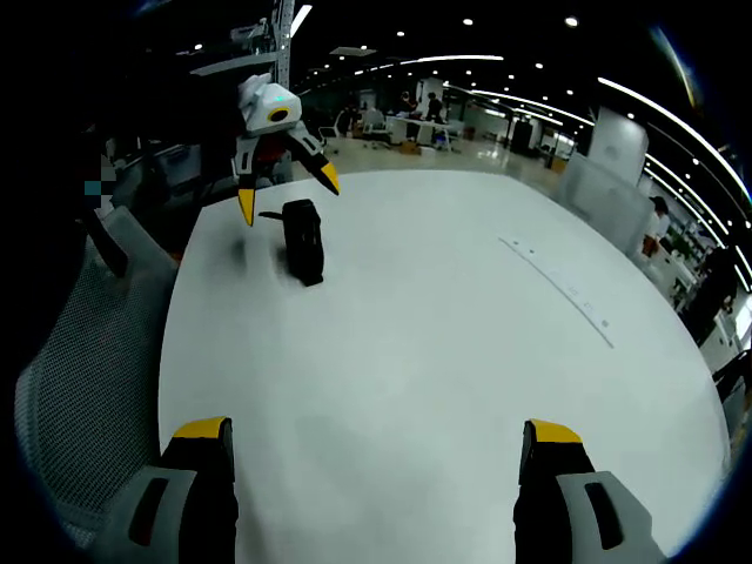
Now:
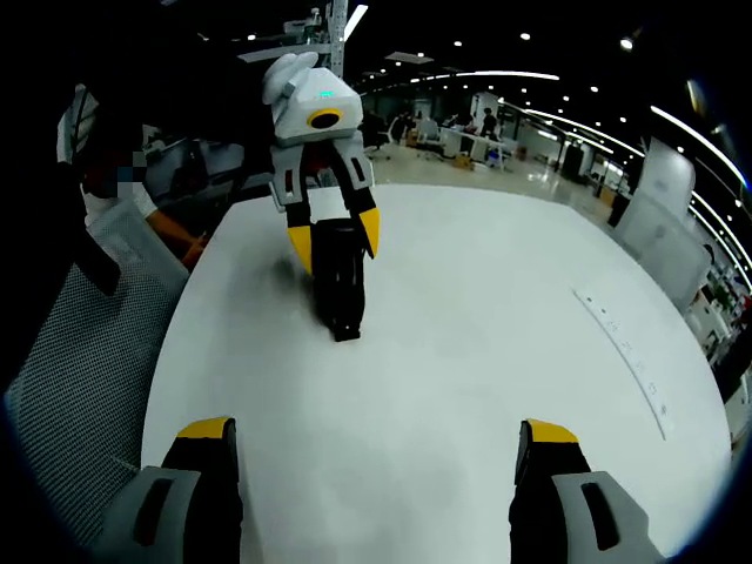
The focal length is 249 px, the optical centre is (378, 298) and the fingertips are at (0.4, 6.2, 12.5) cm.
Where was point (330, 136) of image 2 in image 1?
[284, 128]
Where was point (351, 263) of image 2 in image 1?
[312, 227]
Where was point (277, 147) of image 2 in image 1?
[243, 137]
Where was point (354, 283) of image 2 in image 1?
[314, 243]
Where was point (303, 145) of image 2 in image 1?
[261, 135]
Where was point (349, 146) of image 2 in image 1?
[300, 130]
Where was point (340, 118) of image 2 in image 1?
[288, 113]
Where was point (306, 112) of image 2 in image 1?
[266, 111]
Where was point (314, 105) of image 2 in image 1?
[272, 106]
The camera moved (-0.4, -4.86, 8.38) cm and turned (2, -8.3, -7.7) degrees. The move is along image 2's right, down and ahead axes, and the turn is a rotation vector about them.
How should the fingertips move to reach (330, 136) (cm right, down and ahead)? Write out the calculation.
Match in image 1: (284, 128)
Lens distortion: too large to triangulate
Depth ≈ 19.0 cm
Right of the camera ≈ -4.4 cm
Down from the camera ≈ -14.8 cm
Offset = (right, down, depth) - fingertips = (-4.4, -14.8, 19.0) - (0.4, 6.2, 12.5) = (-4.8, -21.0, 6.5) cm
Would closing now pinch that exact spot? no
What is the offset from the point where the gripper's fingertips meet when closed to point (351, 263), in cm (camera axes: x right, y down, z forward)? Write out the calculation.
Match in image 1: (312, 227)
Lens distortion: too large to triangulate
Depth ≈ 21.1 cm
Right of the camera = (x - centre x) × depth / focal length = (351 - 378) × 21.1 / 249 = -2.3 cm
Down from the camera = (y - centre y) × depth / focal length = (263 - 298) × 21.1 / 249 = -3.0 cm
Offset = (right, down, depth) - fingertips = (-2.3, -3.0, 21.1) - (0.4, 6.2, 12.5) = (-2.7, -9.2, 8.6) cm
Would closing now pinch that exact spot? no
